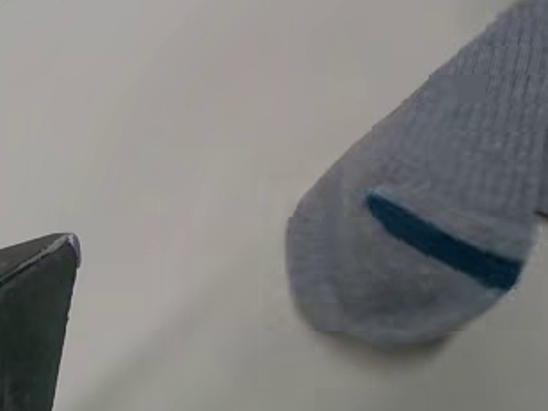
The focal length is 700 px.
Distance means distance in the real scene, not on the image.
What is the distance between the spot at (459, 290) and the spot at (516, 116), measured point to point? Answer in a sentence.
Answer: Measured in 3D, the distance from the spot at (459, 290) to the spot at (516, 116) is 0.045 m.
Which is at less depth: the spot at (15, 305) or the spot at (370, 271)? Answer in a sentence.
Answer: Comparing how far the spot at (15, 305) and the spot at (370, 271) are from the camera, the nearer is the spot at (15, 305).
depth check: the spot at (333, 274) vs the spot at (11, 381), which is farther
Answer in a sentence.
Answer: Of the spot at (333, 274) and the spot at (11, 381), the camera is farther from the spot at (333, 274).
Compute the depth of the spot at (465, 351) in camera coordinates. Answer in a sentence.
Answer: The spot at (465, 351) appears at a camera distance of 0.196 m.
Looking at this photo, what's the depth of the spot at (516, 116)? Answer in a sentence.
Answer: From where the picture was taken, the spot at (516, 116) is about 0.174 m away.
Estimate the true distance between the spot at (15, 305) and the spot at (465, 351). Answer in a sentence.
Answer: Between the spot at (15, 305) and the spot at (465, 351), the distance is 0.148 m.
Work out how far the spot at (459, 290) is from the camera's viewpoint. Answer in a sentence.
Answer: Along the camera's viewing axis, the spot at (459, 290) is 0.174 m out.
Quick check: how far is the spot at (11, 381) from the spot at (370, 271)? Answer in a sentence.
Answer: distance from the spot at (11, 381) to the spot at (370, 271) is roughly 0.121 m
